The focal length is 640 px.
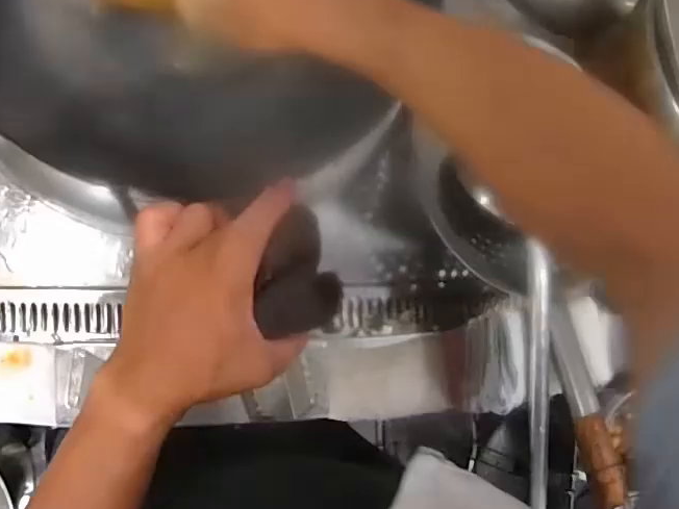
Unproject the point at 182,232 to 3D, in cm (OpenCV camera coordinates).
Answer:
(-9.5, -1.3, 38.0)

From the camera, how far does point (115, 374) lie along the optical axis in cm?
37.0

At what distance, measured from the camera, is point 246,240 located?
1.184 feet

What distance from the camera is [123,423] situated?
36.0 centimetres

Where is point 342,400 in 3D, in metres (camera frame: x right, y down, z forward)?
(0.005, 0.140, 0.606)

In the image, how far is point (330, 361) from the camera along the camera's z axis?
2.010 feet

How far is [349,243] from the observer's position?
688 mm

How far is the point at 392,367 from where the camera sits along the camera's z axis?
2.048 ft

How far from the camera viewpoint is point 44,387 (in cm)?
53.0

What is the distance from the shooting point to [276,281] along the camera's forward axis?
370mm

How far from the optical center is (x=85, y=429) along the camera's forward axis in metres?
0.364

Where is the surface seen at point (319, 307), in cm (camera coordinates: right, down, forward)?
(-1.2, 3.2, 38.5)
